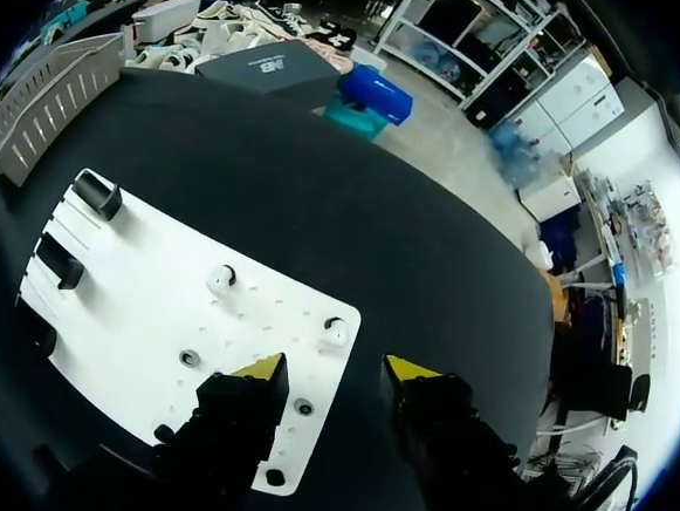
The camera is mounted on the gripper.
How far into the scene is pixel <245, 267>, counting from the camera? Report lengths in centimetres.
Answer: 16.1 cm.
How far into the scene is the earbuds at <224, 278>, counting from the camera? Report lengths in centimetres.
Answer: 14.3 cm.
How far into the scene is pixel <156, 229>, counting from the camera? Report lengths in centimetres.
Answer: 14.5 cm.
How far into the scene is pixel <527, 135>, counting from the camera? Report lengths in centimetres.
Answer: 187.7 cm.
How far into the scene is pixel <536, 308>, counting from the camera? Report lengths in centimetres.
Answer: 29.4 cm.
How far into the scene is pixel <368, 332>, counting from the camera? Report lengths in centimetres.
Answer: 18.5 cm.
